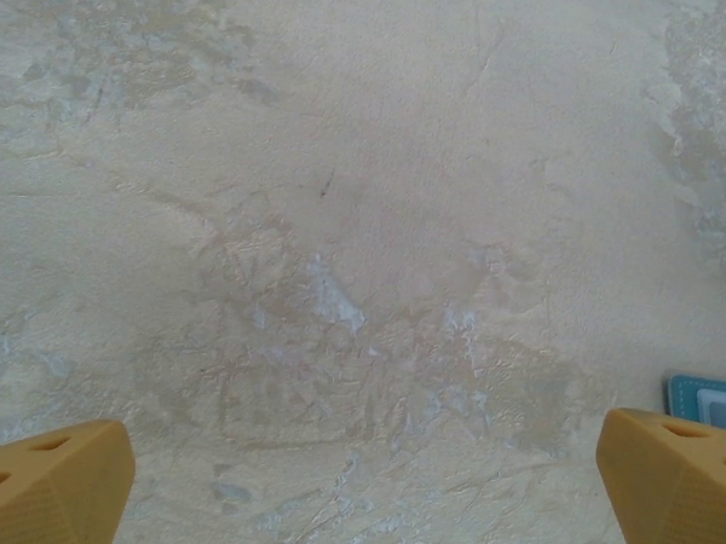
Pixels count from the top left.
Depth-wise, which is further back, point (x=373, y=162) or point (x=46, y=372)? point (x=373, y=162)
